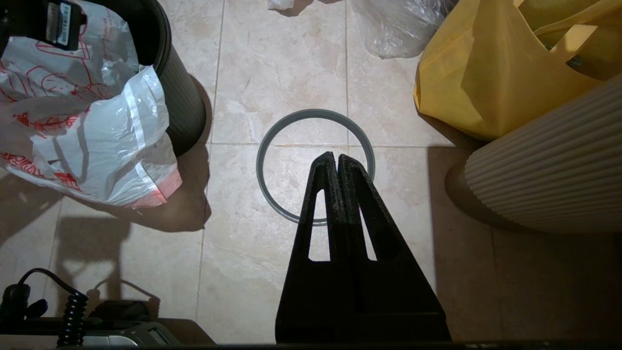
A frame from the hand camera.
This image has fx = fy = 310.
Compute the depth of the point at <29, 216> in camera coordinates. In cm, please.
64.2 cm.

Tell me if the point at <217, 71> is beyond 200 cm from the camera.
No.

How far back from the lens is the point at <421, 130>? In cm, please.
69.6 cm.

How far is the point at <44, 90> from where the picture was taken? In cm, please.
47.8 cm.

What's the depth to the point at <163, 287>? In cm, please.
61.6 cm.

